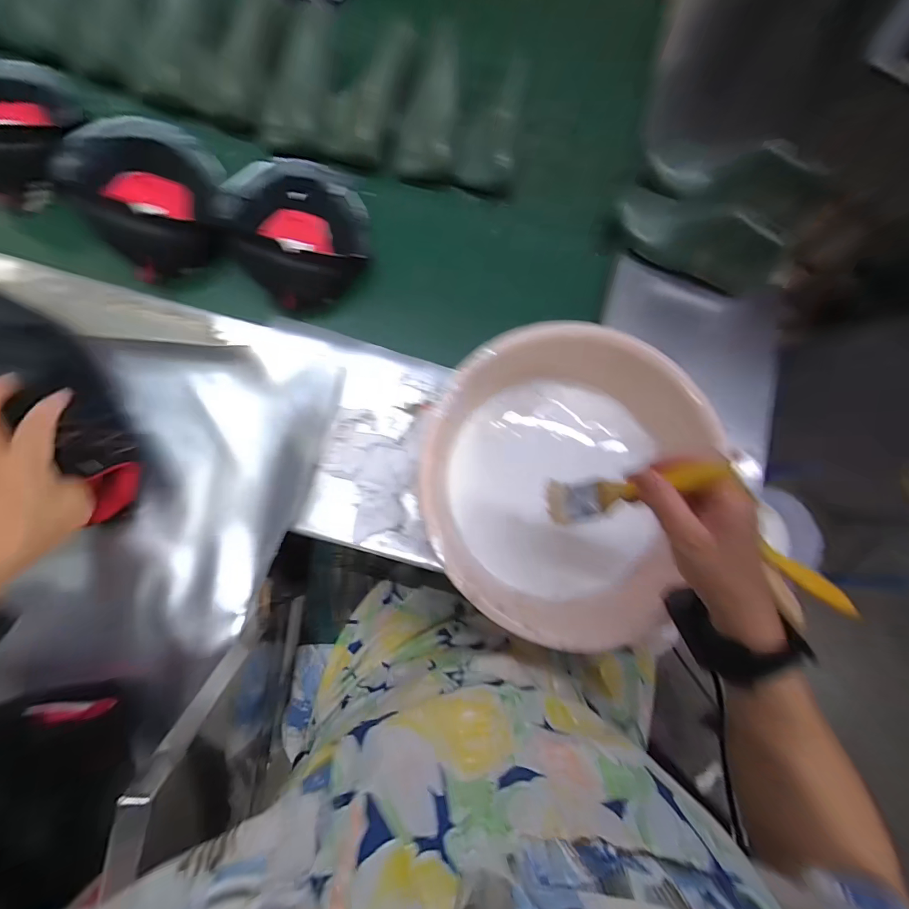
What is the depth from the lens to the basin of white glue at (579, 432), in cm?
44.2
